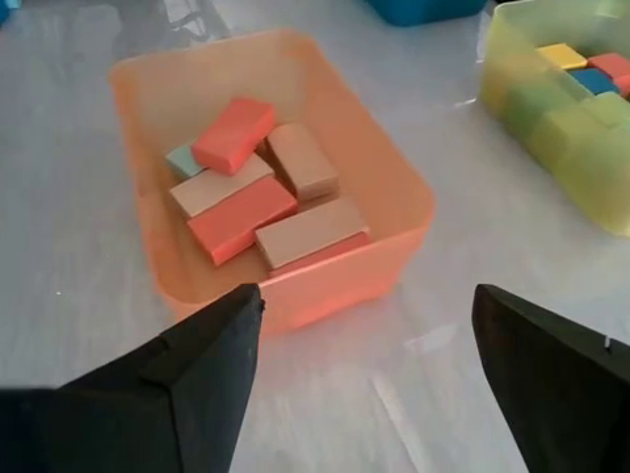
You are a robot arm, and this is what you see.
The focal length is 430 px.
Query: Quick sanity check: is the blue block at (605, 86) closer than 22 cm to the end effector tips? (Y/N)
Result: N
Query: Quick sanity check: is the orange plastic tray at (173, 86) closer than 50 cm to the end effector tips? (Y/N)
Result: Y
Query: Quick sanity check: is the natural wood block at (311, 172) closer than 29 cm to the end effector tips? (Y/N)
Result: Y
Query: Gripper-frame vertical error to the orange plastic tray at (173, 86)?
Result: up 4.9 cm
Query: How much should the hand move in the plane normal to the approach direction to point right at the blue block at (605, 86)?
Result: right 19.8 cm, up 4.9 cm
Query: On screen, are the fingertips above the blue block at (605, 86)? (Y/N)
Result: N
